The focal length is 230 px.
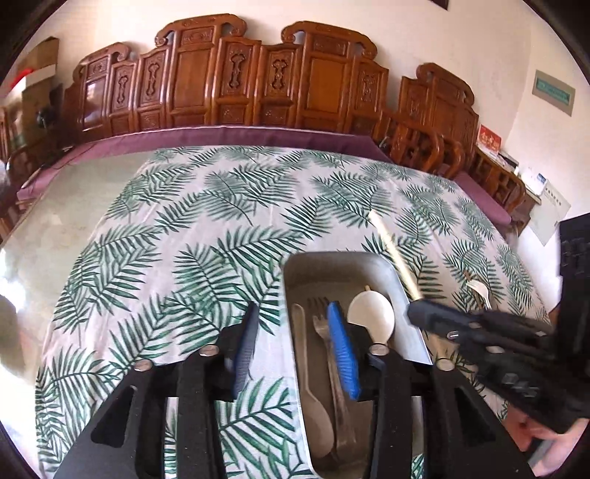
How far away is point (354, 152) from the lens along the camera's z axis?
909 mm

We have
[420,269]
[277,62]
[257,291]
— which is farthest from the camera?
[277,62]

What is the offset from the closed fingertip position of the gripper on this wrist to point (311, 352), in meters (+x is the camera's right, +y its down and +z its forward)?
(0.016, 0.062, 0.071)

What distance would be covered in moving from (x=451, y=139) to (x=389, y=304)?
883 mm

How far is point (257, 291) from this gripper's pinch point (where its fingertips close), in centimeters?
12.7

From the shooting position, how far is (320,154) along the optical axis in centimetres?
54.3

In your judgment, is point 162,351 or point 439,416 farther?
point 162,351

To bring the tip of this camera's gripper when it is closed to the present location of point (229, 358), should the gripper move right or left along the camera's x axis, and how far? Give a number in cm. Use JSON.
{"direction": "left", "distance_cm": 2.4}

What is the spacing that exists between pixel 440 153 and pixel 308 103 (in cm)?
71.0

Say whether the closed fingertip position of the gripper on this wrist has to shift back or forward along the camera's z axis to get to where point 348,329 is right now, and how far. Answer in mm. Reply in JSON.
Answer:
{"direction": "back", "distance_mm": 37}

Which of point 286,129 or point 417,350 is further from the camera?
point 286,129

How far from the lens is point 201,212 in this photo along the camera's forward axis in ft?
1.081

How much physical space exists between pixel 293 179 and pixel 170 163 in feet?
0.935

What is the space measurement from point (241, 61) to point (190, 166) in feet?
2.871

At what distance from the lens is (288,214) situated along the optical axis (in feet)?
1.159

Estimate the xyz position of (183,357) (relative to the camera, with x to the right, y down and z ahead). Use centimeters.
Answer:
(-10.8, 10.3, 18.3)

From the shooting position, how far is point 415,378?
0.063 meters

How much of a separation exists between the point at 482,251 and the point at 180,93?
4.627ft

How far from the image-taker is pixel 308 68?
2.899ft

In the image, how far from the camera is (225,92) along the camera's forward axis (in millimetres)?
913

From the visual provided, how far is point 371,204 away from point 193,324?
0.363m

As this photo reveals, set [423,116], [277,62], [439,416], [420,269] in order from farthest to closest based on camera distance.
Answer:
[423,116]
[277,62]
[420,269]
[439,416]

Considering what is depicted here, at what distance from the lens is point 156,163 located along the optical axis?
430 mm

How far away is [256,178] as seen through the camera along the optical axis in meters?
0.419

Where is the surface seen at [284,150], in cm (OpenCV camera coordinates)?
(-2.5, -25.2, 53.2)

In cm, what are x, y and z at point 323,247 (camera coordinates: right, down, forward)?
(4.0, -0.5, 31.3)

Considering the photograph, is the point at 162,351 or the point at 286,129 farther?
the point at 286,129
